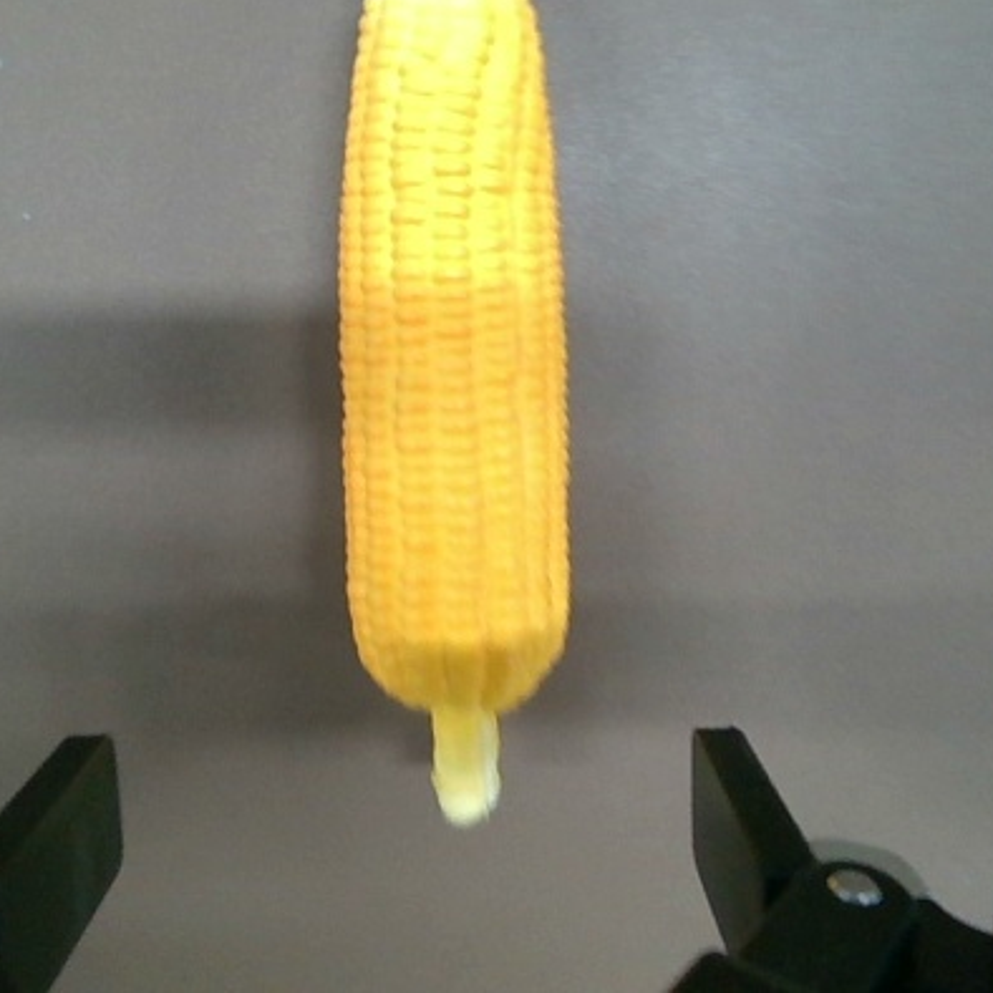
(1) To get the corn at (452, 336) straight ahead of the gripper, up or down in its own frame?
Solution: up
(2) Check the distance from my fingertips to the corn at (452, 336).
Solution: 7.3 centimeters
